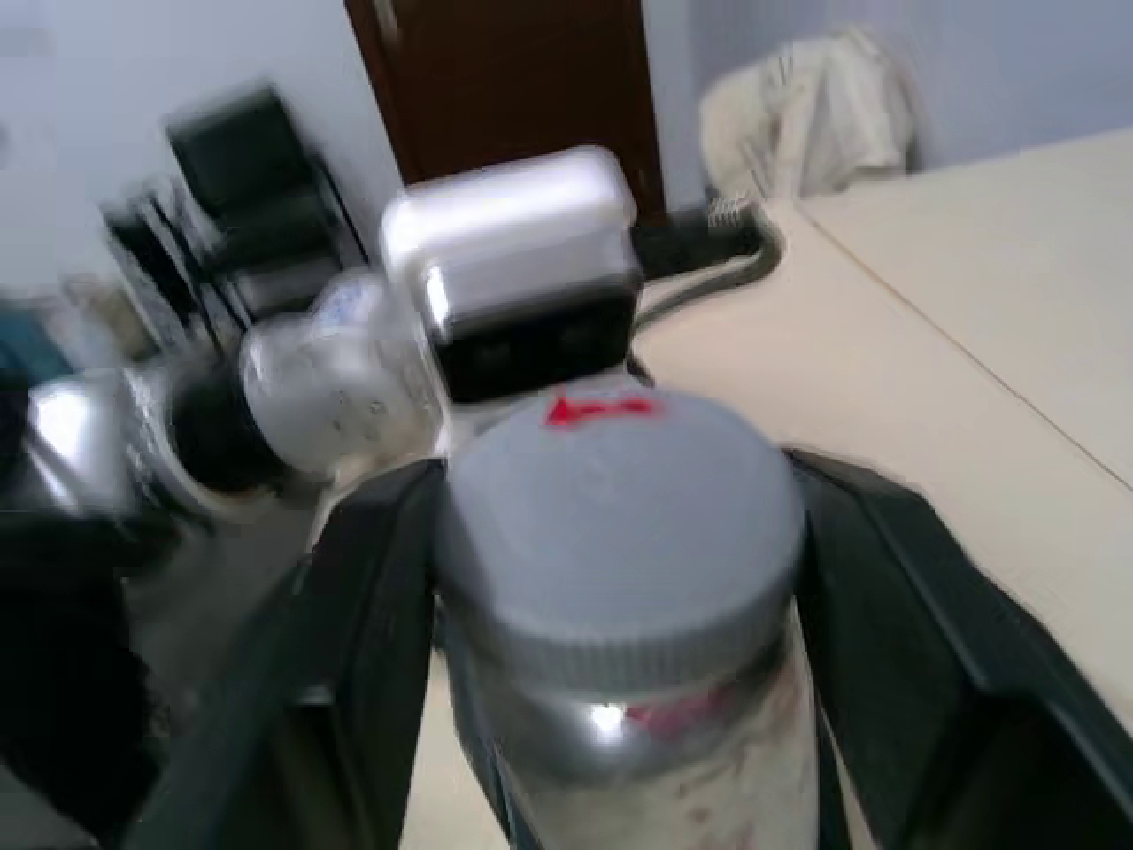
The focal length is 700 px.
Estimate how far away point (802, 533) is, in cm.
8.5
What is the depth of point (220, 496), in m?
0.269
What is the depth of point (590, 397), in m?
0.106
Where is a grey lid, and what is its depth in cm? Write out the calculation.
Position in the image: (620, 549)
Opposite edges: (441, 511), (796, 570)
Span in the image = sqrt((796 - 441)^2 + (570 - 511)^2) = 360 px
Physical span: about 4.5 cm
Depth = focal length * physical span / span in the image = 700 * 4.5 / 360 = 8.8 cm
